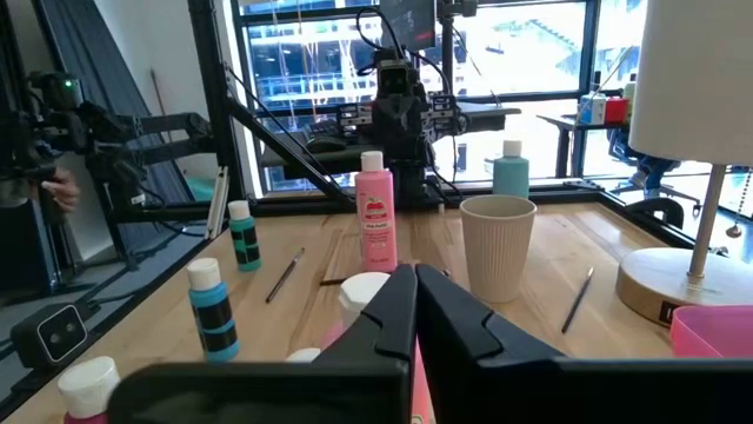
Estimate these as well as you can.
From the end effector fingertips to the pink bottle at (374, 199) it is 15 inches.
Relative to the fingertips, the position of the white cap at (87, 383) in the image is lower.
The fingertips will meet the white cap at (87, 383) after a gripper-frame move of 7 inches left, 4 inches down and 3 inches forward.
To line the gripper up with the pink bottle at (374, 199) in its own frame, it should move 1 inch left and 4 inches down.
